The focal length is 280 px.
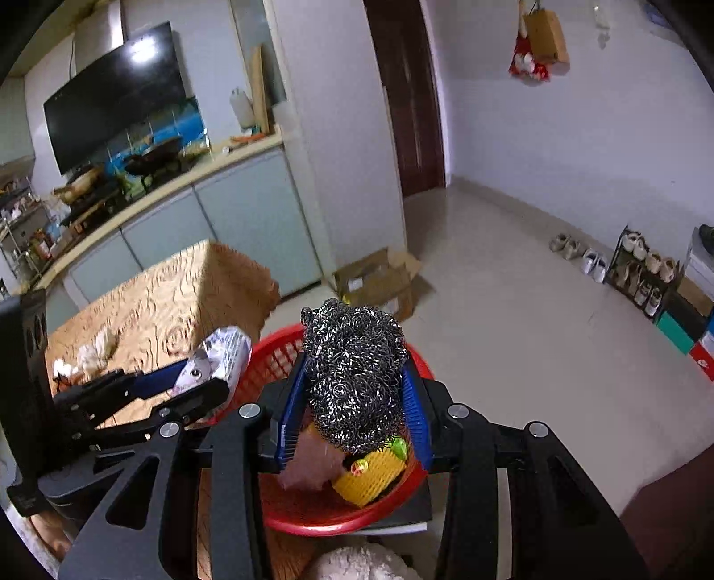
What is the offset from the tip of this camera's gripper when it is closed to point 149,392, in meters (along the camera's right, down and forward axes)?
(-0.147, 0.034, 0.015)

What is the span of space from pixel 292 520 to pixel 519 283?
1.330 metres

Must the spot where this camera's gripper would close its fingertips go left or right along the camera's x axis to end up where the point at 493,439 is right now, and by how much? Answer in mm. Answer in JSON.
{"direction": "right", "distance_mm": 38}

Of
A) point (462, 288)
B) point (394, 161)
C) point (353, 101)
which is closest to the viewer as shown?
point (353, 101)

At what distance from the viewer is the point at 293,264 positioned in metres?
1.264

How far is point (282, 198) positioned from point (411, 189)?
4.331 ft

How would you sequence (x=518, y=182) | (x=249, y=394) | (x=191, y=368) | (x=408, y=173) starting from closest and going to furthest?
(x=191, y=368) < (x=249, y=394) < (x=518, y=182) < (x=408, y=173)

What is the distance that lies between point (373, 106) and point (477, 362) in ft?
3.171

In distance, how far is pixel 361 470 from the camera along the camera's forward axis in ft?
0.823

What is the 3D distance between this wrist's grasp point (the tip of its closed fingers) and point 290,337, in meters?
0.166

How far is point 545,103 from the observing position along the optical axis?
0.997m

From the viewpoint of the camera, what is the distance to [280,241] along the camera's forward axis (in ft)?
3.816

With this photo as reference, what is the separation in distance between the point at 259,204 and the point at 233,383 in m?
1.012

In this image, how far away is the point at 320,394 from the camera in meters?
0.101

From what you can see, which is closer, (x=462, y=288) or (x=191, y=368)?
(x=191, y=368)

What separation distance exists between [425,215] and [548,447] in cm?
187.3

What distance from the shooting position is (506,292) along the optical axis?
44.89 inches

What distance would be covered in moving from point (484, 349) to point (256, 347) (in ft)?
3.023

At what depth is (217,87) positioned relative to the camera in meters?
1.030

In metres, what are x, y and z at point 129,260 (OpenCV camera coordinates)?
(-0.929, -0.135, 0.845)

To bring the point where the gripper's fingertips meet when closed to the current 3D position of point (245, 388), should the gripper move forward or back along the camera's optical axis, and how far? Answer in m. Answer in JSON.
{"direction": "forward", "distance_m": 0.127}

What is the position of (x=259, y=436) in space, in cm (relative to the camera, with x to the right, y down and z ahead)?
(-2.8, 4.2, 7.0)

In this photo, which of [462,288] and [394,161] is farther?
[462,288]

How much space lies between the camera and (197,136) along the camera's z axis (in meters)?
1.143

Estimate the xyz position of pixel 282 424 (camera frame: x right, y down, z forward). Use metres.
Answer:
(-0.022, 0.039, 0.074)

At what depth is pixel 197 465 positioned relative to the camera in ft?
0.201

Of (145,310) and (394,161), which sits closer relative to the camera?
(145,310)
